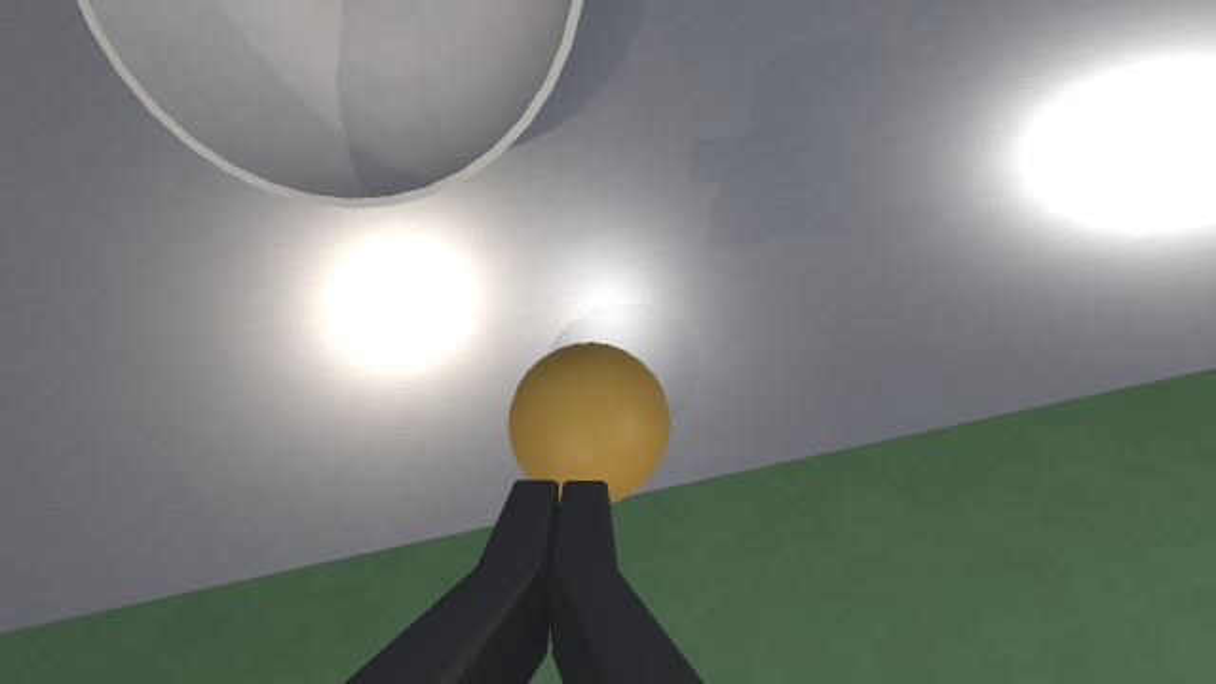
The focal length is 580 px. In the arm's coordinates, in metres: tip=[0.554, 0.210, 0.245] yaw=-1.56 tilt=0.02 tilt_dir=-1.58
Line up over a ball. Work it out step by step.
Ball: at (589, 418)
Spot straight below the gripper: (583, 315)
Error right in the image: about 0.004 m
Error up in the image: about -0.021 m
Image right, in the arm's axes = (cos(yaw), sin(yaw)) = (cos(-1.56), sin(-1.56)) = (0.011, -1.000)
Image up, in the arm's axes = (-sin(yaw), cos(yaw)) = (1.000, 0.011)
Move = error right * image right + error up * image up = 0.004 * (0.011, -1.000) + (-0.021) * (1.000, 0.011) = (-0.021, -0.004) m
Goal = tip + move = (0.554, 0.210) + (-0.021, -0.004) = (0.533, 0.206) m
Distance to move = sqrt((-0.021)^2 + (-0.004)^2) = 0.021 m
Already lined up (within 0.02 m)? 0.021 >= 0.02, so no
